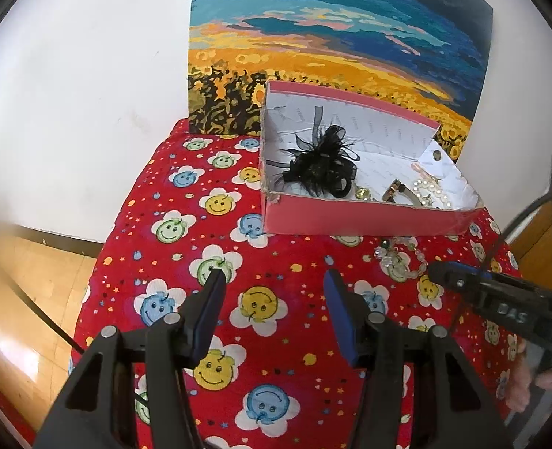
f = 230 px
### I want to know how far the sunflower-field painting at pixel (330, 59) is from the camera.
approx. 23.2cm

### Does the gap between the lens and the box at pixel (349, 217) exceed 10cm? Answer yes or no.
yes

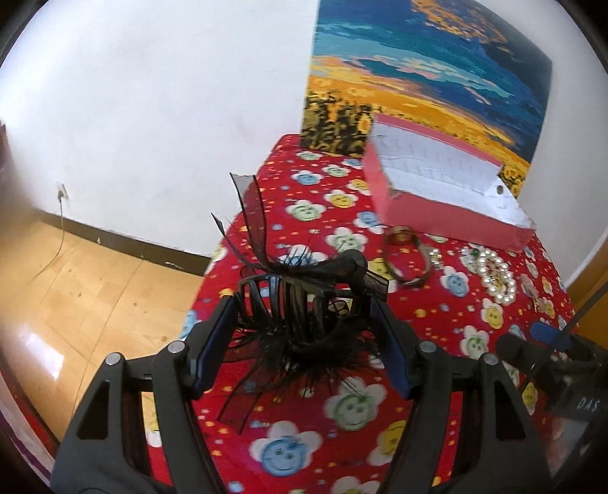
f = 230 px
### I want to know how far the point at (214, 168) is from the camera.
approx. 49.3cm

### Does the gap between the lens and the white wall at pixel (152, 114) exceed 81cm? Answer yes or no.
no

